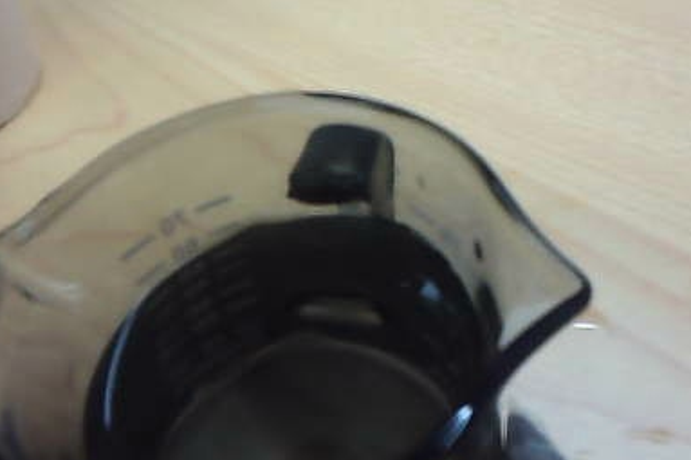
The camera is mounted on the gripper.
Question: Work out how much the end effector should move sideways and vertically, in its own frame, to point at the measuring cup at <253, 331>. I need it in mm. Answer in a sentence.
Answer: The gripper should go 7 mm left and 26 mm down.

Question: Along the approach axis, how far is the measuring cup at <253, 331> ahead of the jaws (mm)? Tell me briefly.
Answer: 39 mm ahead.

